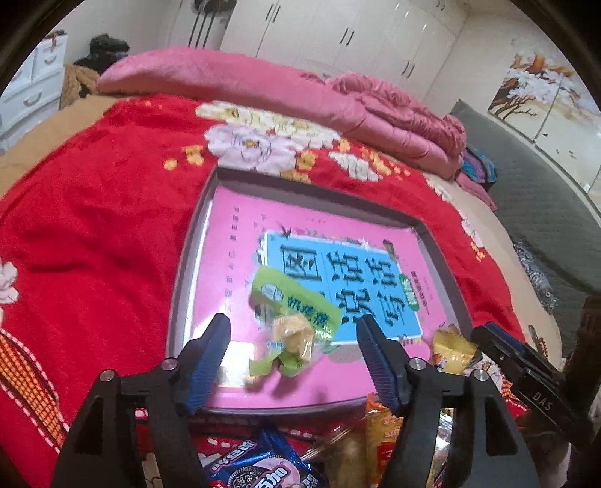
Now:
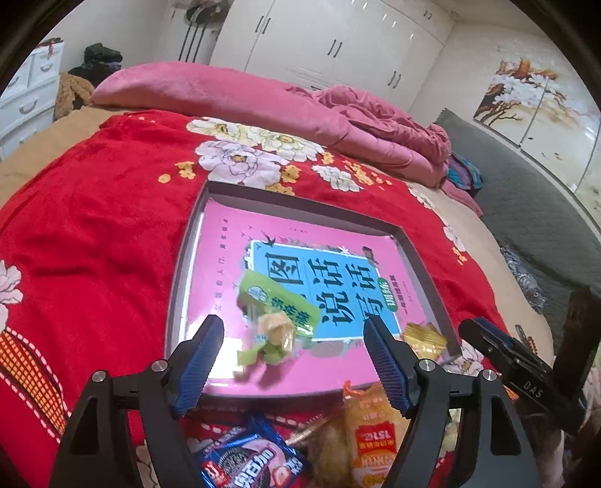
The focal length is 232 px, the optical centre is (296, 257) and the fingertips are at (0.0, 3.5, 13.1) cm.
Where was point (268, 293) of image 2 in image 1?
[283, 292]
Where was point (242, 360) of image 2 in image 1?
[255, 370]
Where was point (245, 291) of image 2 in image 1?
[258, 289]
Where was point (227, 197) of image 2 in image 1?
[239, 184]
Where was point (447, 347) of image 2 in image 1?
[474, 356]
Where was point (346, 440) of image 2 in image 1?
[366, 456]
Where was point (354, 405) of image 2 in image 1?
[377, 420]
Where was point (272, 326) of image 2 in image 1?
[290, 331]
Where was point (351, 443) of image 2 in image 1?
[371, 459]
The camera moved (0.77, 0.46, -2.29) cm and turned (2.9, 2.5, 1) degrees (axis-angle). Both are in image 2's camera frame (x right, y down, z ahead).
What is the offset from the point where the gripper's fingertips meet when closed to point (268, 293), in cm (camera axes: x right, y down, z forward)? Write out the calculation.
Match in image 1: (283, 292)
Lens distortion: too large to triangulate
Estimated depth ≈ 20.1 cm
Right of the camera = (x − centre x) × depth / focal length = (268 − 296) × 20.1 / 232 = -2.4 cm
Down from the camera = (y − centre y) × depth / focal length = (293 − 257) × 20.1 / 232 = 3.1 cm
From the fingertips = (right, down, depth) − fingertips = (-2.4, 3.1, 20.1) − (0.0, 3.5, 13.1) = (-2.4, -0.4, 7.0) cm
Is that point where the fingertips would close? no
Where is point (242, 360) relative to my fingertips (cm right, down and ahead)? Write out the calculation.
Match in image 1: (255, 370)
Lens distortion: large, but it mostly cancels out here
Without the rotation = (255, 370) rotated by (-2.9, -2.5, -1) degrees = (245, 387)
Shift in y = 387 − 360 = 27 px
Pixels from centre = 387 − 257 = 130 px
Depth = (focal length × move down − pixels from centre × move ahead) / shift = (232 × 0.46 − 130 × (-2.29)) / 27 = (106.72 − (-297.7)) / 27 = 404.42 / 27 = 15.0 cm
Right of the camera ≈ -3.8 cm
Down from the camera ≈ 7.3 cm
From the fingertips = (right, down, depth) − fingertips = (-3.8, 7.3, 15.0) − (0.0, 3.5, 13.1) = (-3.8, 3.8, 1.9) cm
Is that point where the fingertips would close? no
